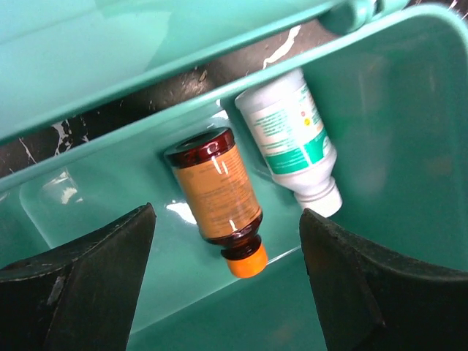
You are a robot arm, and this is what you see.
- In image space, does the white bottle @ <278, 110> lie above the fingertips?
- Yes.
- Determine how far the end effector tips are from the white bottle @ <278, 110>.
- About 6.6 cm.
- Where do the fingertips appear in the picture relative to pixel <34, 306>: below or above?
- Above.
